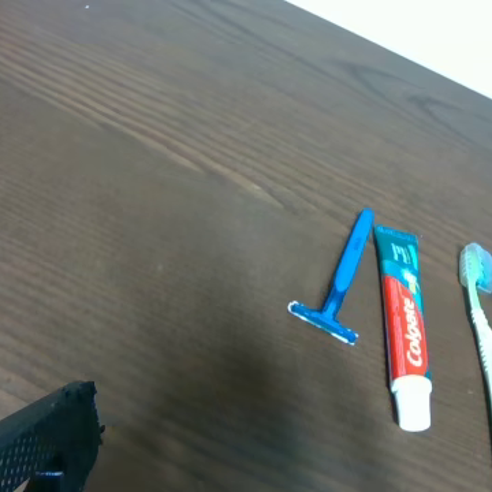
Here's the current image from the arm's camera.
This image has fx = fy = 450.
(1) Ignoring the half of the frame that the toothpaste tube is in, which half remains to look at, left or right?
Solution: left
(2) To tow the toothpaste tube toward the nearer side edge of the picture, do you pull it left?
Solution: no
